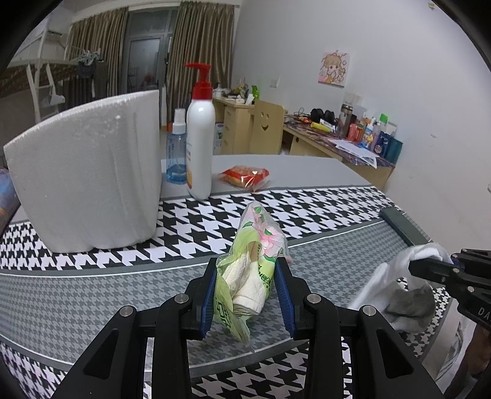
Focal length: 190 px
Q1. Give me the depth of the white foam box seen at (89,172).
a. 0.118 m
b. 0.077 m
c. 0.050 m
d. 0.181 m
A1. a

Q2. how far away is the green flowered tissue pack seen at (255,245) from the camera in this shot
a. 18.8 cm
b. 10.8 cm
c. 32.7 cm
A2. b

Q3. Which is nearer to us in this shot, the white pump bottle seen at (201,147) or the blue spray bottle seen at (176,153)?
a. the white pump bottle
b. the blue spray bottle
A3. a

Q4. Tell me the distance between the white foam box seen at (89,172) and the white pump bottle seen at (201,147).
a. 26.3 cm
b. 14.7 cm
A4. b

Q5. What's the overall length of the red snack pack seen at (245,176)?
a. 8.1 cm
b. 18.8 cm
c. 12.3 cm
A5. a

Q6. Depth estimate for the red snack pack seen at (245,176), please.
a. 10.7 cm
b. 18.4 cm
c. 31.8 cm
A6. c

